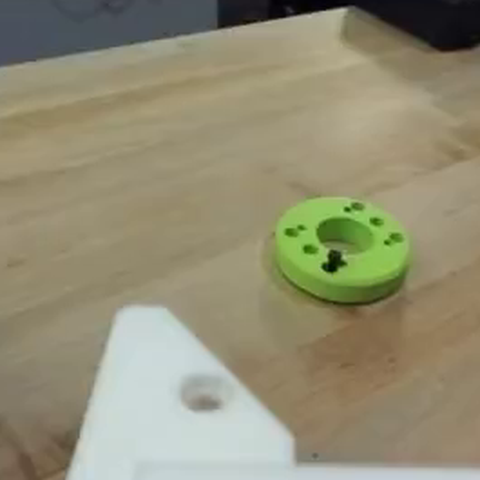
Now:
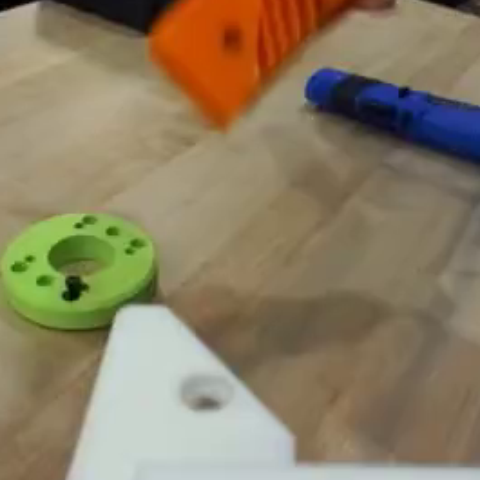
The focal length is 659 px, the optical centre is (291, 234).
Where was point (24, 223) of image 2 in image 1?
[301, 197]
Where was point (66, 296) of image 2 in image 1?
[325, 267]
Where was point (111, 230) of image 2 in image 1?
[375, 220]
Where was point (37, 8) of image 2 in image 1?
[344, 13]
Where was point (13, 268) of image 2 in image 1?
[286, 232]
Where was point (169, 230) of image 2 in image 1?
[426, 233]
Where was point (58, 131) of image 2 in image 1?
[343, 124]
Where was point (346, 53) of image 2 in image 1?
out of view
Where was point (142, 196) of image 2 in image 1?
[406, 197]
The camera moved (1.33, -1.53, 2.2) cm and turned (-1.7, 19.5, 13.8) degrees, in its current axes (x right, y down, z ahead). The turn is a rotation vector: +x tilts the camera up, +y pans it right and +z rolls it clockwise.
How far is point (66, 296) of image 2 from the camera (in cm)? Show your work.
Same point in image 1: (325, 267)
Lens distortion: small
With the camera's turn undone = (325, 267) rotated by (1.7, -19.5, -13.8) degrees = (103, 267)
Parallax in x = 103 − 66 = 37 px
Pixels from centre = 103 − 291 = -188 px
Depth = (focal length × move right − pixels from centre × move ahead) ÷ parallax = (659 × 1.33 − (-188) × 2.2) ÷ 37 = (876.47 − (-413.6)) ÷ 37 = 1290.07 ÷ 37 = 34.9 cm
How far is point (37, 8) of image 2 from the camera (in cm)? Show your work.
Same point in image 1: (344, 13)
Lens distortion: small
With the camera's turn undone = (344, 13) rotated by (1.7, -19.5, -13.8) degrees = (56, 2)
Parallax in x = 56 − 37 = 19 px
Pixels from centre = 56 − 291 = -235 px
Depth = (focal length × move right − pixels from centre × move ahead) ÷ parallax = (659 × 1.33 − (-235) × 2.2) ÷ 19 = (876.47 − (-517)) ÷ 19 = 1393.47 ÷ 19 = 73.3 cm
